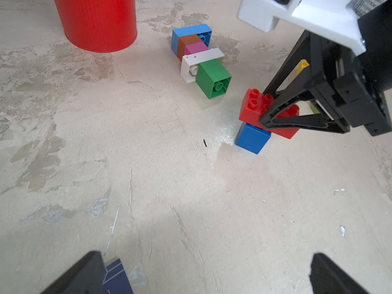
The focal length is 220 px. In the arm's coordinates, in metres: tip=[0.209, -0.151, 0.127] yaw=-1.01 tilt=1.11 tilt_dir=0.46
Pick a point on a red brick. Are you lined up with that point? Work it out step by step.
Red brick: pixel (254, 105)
Spot straight below the gripper: (185, 286)
Error right in the image ≈ 0.060 m
Error up in the image ≈ 0.156 m
Image right, in the arm's axes = (cos(yaw), sin(yaw)) = (cos(-1.01), sin(-1.01)) = (0.532, -0.847)
Image up, in the arm's axes = (-sin(yaw), cos(yaw)) = (0.847, 0.532)
Move = error right × image right + error up × image up = 0.060 × (0.532, -0.847) + 0.156 × (0.847, 0.532) = (0.164, 0.032) m
Goal = tip + move = (0.209, -0.151) + (0.164, 0.032) = (0.373, -0.119) m
Distance to move = √(0.164² + 0.032²) = 0.167 m
Lined up (within 0.02 m)? 0.167 ≥ 0.02, so no
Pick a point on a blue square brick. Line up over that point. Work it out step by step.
Blue square brick: pixel (252, 138)
Spot straight below the gripper: (185, 286)
Error right in the image ≈ 0.069 m
Error up in the image ≈ 0.141 m
Image right, in the arm's axes = (cos(yaw), sin(yaw)) = (cos(-1.01), sin(-1.01)) = (0.532, -0.847)
Image up, in the arm's axes = (-sin(yaw), cos(yaw)) = (0.847, 0.532)
Move = error right × image right + error up × image up = 0.069 × (0.532, -0.847) + 0.141 × (0.847, 0.532) = (0.156, 0.017) m
Goal = tip + move = (0.209, -0.151) + (0.156, 0.017) = (0.365, -0.134) m
Distance to move = √(0.156² + 0.017²) = 0.157 m
Lined up before the move (within 0.02 m)? 0.157 ≥ 0.02, so no
